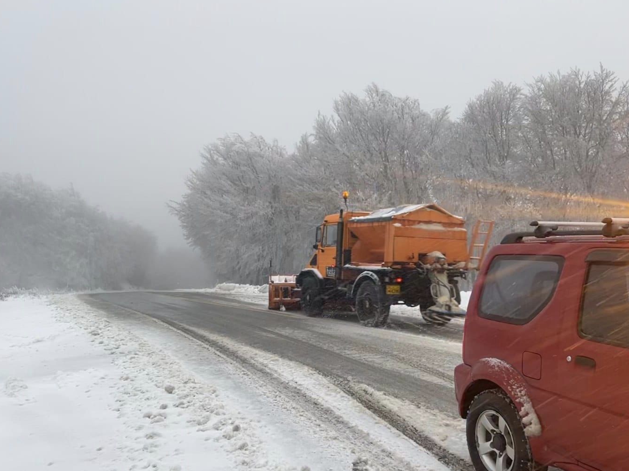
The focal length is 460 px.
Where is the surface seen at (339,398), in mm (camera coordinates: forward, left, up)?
(5618, -304, -1998)

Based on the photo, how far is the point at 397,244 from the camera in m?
11.8

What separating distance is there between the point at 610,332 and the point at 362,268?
9.93 metres

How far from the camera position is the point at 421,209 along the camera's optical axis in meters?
12.2

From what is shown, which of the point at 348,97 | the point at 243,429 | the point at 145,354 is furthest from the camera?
the point at 348,97

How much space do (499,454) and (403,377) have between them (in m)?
3.29

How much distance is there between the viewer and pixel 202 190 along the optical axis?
39.3m

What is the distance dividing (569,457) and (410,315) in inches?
459

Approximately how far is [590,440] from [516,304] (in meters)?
1.02

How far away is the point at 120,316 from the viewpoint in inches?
564

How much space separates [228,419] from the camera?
4.79m

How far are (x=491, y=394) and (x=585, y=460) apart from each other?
0.79 metres

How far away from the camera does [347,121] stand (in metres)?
31.3

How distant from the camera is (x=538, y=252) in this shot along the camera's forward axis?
330cm

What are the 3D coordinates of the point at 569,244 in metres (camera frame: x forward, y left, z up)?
(3.07, -1.71, -0.06)

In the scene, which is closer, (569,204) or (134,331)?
(134,331)

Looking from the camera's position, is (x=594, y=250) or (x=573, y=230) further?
(x=573, y=230)

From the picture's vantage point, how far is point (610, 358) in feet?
8.30

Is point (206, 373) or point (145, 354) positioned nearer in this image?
point (206, 373)

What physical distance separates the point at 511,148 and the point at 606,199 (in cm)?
614

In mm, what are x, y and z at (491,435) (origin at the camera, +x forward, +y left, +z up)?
(3320, -1299, -1469)

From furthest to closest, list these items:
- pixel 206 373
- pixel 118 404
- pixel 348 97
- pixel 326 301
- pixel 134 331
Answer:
pixel 348 97 → pixel 326 301 → pixel 134 331 → pixel 206 373 → pixel 118 404

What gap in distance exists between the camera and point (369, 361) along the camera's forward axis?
7.64 m
